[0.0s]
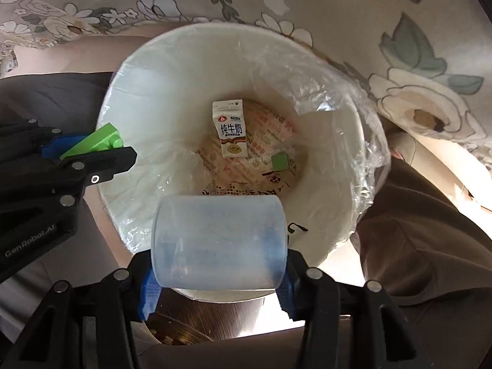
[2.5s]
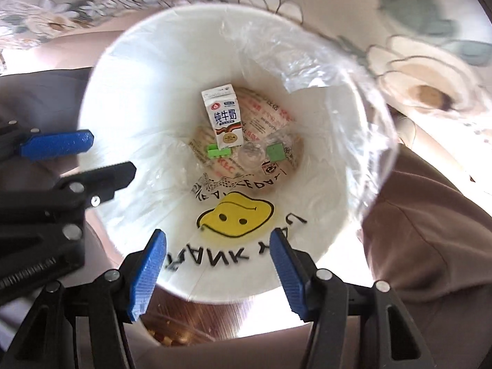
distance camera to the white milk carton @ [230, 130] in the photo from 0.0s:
34.7 centimetres
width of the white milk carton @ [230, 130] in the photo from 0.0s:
4.6 centimetres
